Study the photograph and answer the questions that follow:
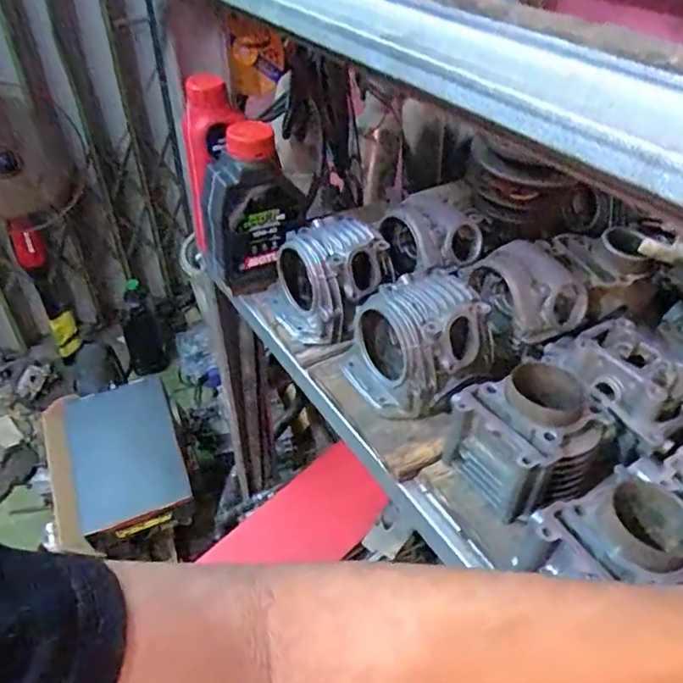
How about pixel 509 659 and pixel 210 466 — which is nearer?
pixel 509 659

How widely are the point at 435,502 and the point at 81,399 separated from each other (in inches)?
45.30

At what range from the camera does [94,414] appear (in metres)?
1.477

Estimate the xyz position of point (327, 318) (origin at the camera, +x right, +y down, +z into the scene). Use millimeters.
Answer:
(-15, -25, 646)

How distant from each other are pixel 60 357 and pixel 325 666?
6.708 feet

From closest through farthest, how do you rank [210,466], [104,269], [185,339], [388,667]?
[388,667] → [210,466] → [185,339] → [104,269]

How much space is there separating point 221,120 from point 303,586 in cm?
52.2

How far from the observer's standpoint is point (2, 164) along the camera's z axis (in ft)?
5.515

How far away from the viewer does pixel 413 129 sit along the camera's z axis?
105.4cm

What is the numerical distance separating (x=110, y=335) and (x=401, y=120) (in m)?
1.490

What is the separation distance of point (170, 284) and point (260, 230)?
1.802 m

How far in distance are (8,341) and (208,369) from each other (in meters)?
0.752

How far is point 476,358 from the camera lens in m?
0.584

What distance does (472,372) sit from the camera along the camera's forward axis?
1.922ft

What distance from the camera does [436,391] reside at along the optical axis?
574 mm

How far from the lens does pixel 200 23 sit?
1.997ft

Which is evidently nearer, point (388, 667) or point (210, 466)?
point (388, 667)

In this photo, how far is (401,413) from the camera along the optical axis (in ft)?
1.937

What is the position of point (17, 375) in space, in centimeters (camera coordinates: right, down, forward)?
(-106.8, 11.3, 196.1)

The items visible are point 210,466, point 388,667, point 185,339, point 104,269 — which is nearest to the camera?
point 388,667

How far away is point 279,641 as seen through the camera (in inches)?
11.00

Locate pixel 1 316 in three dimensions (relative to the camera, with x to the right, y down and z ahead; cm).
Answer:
(-118.9, -8.7, 207.8)
